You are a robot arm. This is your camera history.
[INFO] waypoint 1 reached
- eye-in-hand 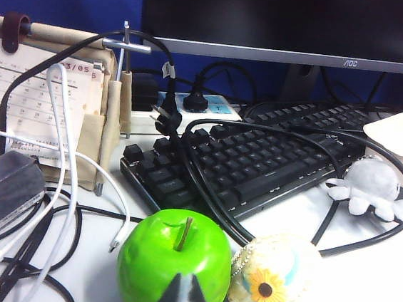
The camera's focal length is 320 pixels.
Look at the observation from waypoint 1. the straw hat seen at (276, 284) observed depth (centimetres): 21.9
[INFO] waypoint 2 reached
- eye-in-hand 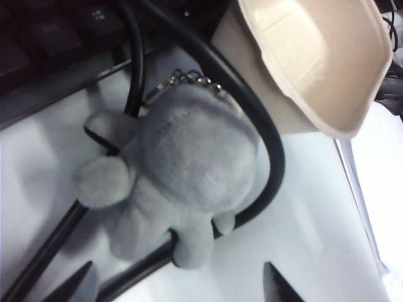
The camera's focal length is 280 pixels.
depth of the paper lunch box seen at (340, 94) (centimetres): 21.4
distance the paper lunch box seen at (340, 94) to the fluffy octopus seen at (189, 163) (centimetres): 15.8
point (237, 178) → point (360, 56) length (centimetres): 20.7
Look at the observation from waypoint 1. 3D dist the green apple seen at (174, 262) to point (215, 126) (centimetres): 25.3
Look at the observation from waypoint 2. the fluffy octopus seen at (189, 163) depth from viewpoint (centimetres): 10.6
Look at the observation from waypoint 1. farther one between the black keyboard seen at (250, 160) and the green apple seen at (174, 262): black keyboard
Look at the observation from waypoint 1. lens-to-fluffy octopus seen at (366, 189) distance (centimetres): 34.7
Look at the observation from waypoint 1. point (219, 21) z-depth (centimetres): 39.4
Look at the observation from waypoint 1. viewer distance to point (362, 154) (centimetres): 46.7
